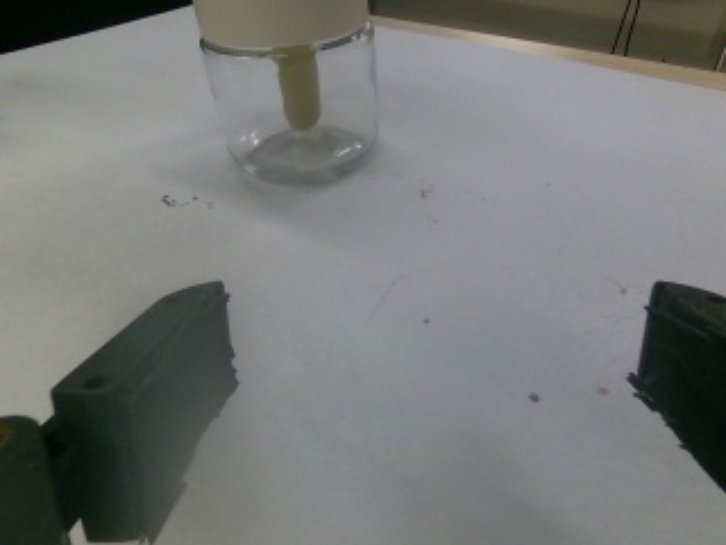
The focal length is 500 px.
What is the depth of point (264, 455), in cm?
14.3
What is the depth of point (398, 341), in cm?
17.4
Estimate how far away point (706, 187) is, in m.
0.240
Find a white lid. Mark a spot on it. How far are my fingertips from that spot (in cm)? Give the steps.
Where the fingertips would meet: at (428, 300), depth ~ 11.2 cm
White lid: at (241, 23), depth ~ 20.4 cm
Ahead = object depth - fingertip depth = 20.4 - 11.2 = 9.2 cm
Right of the fingertips ~ -7.0 cm
Down from the fingertips ~ -11.0 cm
Total distance = sqrt(ahead**2 + right**2 + down**2) = sqrt(9.2**2 + (-7.0)**2 + (-11.0)**2) = 16.0 cm
